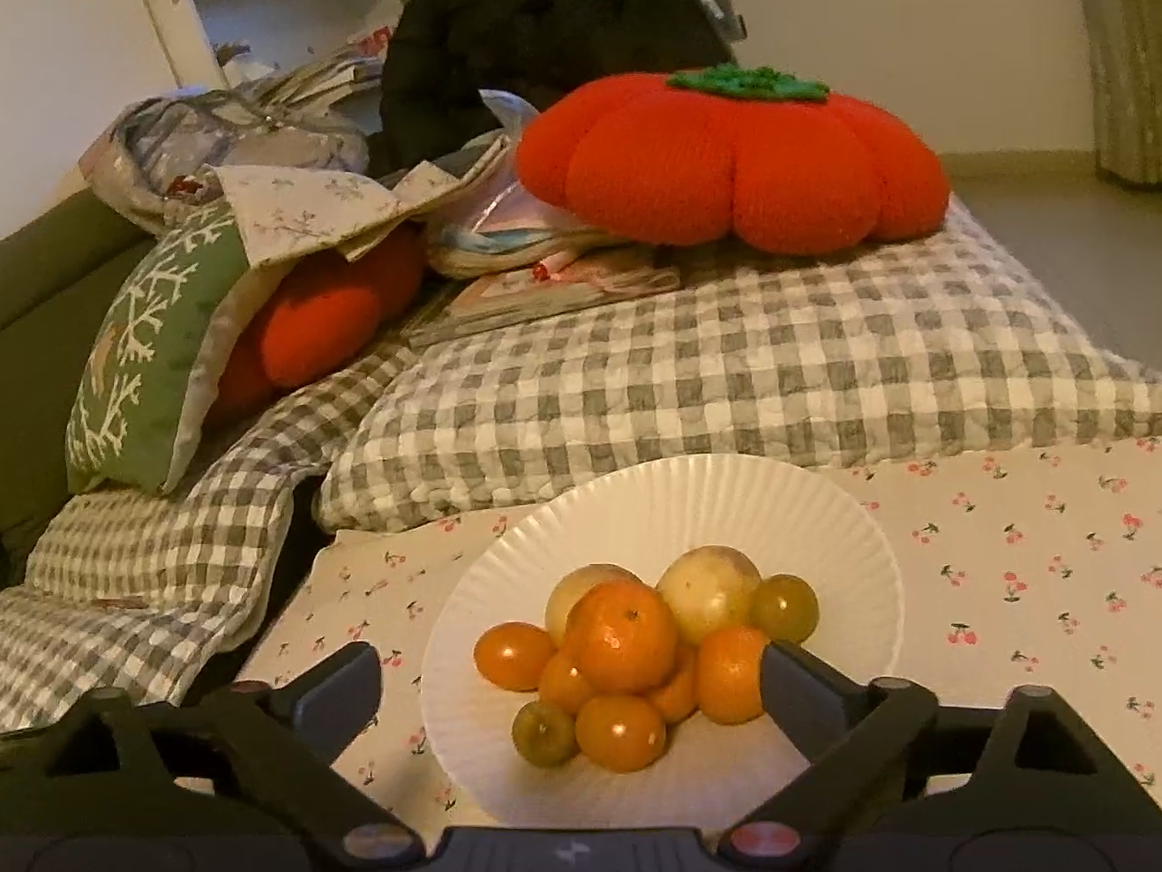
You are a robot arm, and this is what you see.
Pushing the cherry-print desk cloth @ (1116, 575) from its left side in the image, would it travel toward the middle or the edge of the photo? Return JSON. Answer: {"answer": "the edge"}
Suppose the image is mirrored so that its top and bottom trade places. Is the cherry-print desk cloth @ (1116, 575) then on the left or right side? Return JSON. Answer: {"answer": "right"}
